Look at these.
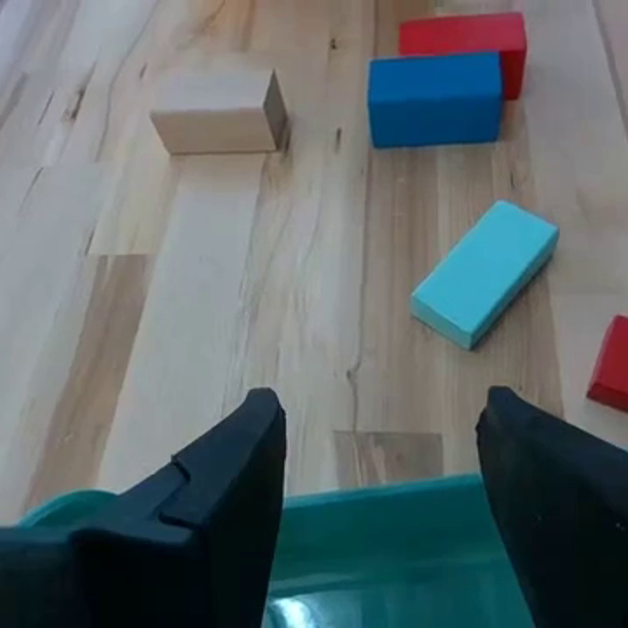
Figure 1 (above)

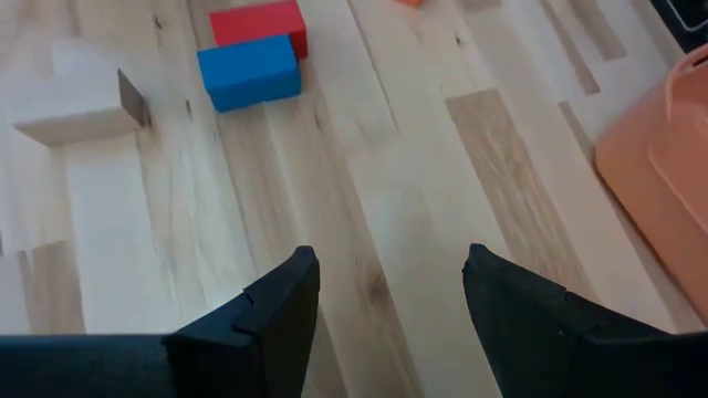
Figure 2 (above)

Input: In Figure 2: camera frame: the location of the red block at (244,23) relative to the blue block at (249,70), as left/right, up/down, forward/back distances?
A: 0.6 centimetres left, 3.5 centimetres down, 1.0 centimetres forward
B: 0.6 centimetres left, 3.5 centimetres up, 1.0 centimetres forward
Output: B: 0.6 centimetres left, 3.5 centimetres up, 1.0 centimetres forward
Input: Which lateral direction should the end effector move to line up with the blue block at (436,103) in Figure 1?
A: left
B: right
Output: B: right
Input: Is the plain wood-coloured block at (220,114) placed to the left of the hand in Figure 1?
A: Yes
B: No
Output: A: Yes
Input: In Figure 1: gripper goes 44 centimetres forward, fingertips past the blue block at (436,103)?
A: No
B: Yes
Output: B: Yes
